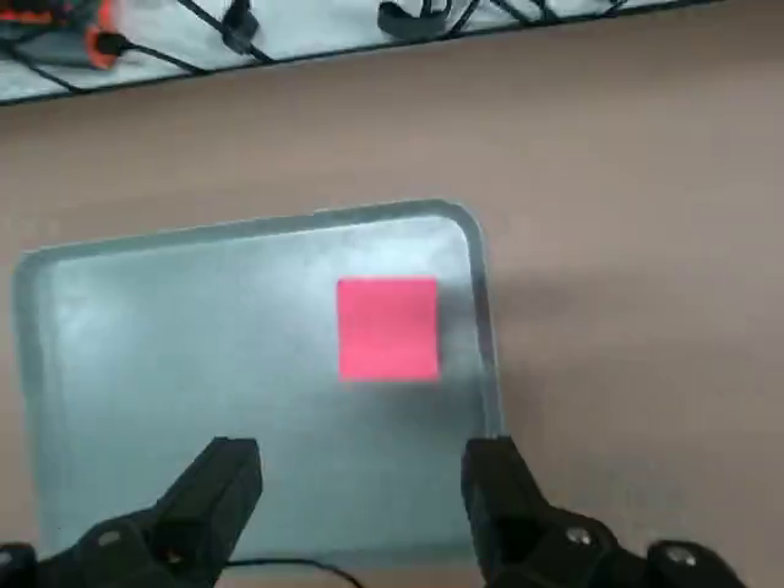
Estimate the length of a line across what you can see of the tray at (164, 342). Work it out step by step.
Real span: about 35.9 cm
Edge pixels: (28, 425), (495, 372)
Apparent span = sqrt((495 - 28)^2 + (425 - 372)^2) = 470 px
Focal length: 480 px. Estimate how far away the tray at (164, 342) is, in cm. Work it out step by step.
Distance from the camera = focal length * real span / apparent span = 480 * 35.9 / 470 = 36.7 cm
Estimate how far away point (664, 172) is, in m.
0.32
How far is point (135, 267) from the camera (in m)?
0.35
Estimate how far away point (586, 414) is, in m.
0.33
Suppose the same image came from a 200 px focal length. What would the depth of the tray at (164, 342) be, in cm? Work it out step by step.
Distance from the camera = focal length * real span / apparent span = 200 * 35.9 / 470 = 15.3 cm
